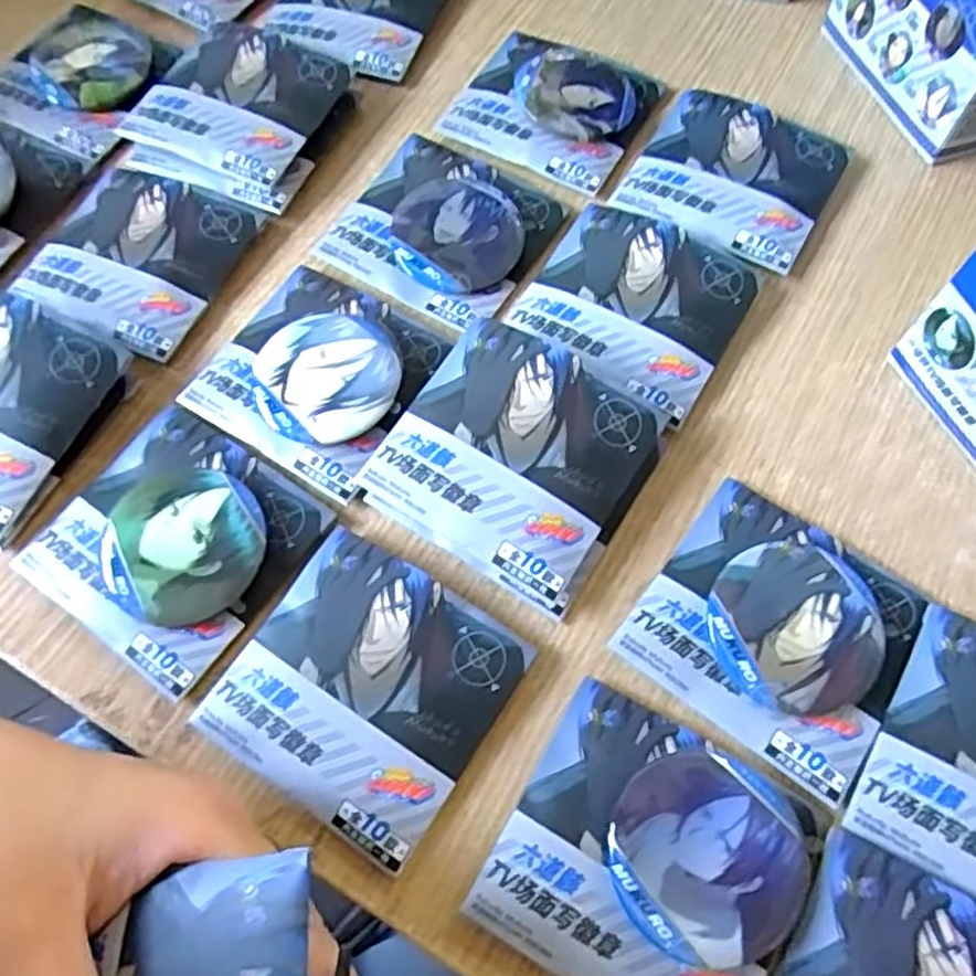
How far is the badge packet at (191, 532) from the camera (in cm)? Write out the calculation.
Edge pixels: (256, 453), (94, 635)
Actual size: about 8.6 cm
Size in pixels = sqrt((256 - 94)^2 + (635 - 453)^2) = 244 px
Focal length: about 750 px
Distance from the camera = focal length * actual size / size in pixels = 750 * 8.6 / 244 = 26.4 cm
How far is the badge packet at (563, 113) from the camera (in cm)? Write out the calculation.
Edge pixels: (473, 76), (631, 142)
Actual size: about 8.1 cm
Size in pixels = sqrt((631 - 473)^2 + (142 - 76)^2) = 171 px
Distance from the camera = focal length * actual size / size in pixels = 750 * 8.1 / 171 = 35.5 cm
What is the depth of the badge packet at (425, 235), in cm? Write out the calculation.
Edge pixels: (364, 190), (522, 276)
Actual size: about 7.7 cm
Size in pixels = sqrt((522 - 364)^2 + (276 - 190)^2) = 180 px
Distance from the camera = focal length * actual size / size in pixels = 750 * 7.7 / 180 = 32.1 cm
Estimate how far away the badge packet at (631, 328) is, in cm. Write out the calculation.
Edge pixels: (555, 246), (726, 350)
Actual size: about 8.1 cm
Size in pixels = sqrt((726 - 555)^2 + (350 - 246)^2) = 200 px
Distance from the camera = focal length * actual size / size in pixels = 750 * 8.1 / 200 = 30.4 cm
